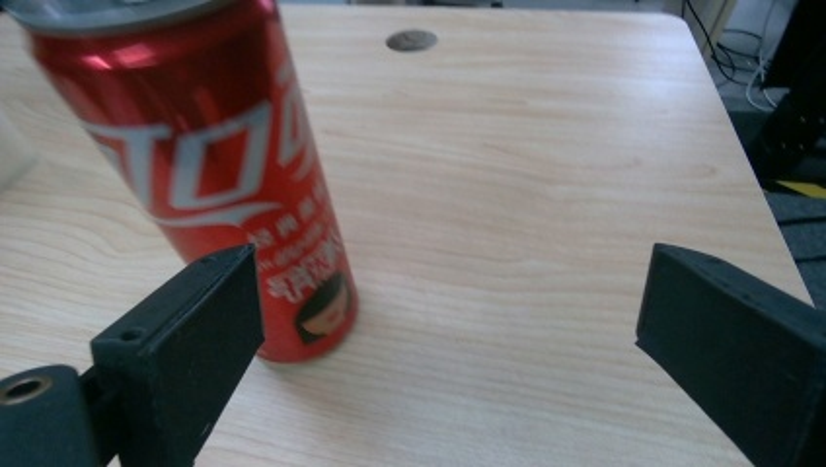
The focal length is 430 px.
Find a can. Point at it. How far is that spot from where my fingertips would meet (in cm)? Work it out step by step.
Where the fingertips would meet: at (445, 257), depth ≈ 11.2 cm
Can: at (225, 183), depth ≈ 11.3 cm
Ahead = object depth - fingertip depth = 11.3 - 11.2 = 0.1 cm
Right of the fingertips ≈ -5.9 cm
Down from the fingertips ≈ -2.0 cm
Distance = √(ahead² + right² + down²) = √(0.1² + (-5.9)² + (-2.0)²) = 6.2 cm
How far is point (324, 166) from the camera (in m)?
0.28
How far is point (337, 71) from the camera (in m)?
0.37
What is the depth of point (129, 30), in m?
0.08
